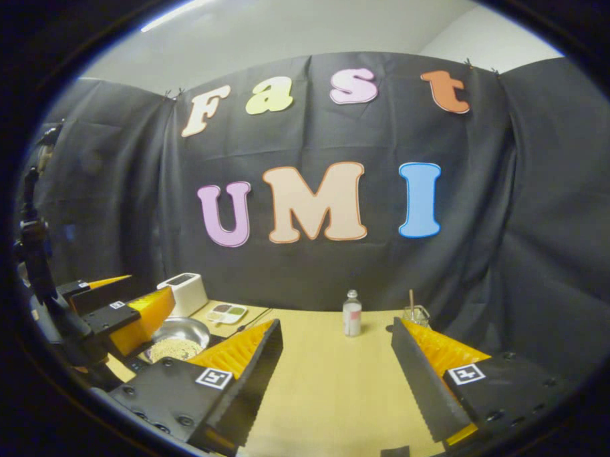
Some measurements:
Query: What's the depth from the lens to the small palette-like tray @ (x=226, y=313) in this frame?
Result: 797 mm
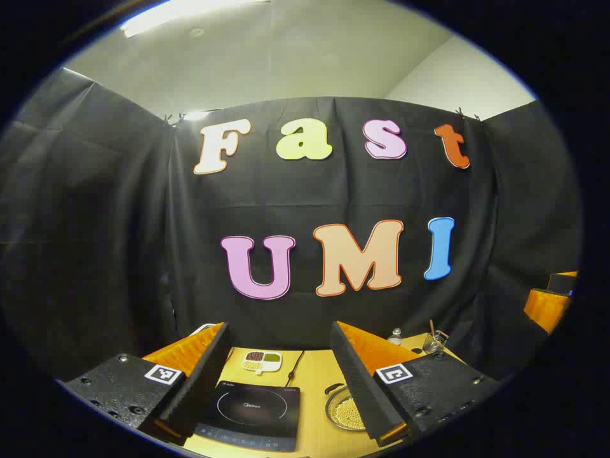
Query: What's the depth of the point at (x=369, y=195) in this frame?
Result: 705 mm
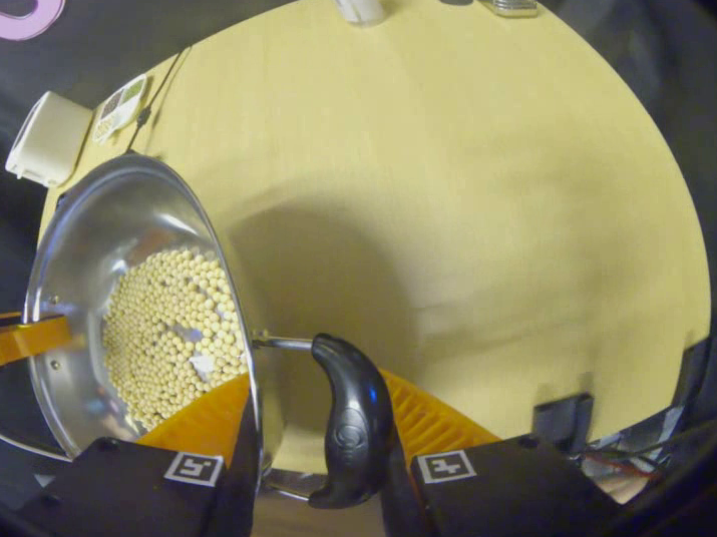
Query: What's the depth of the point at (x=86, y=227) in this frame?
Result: 180 mm
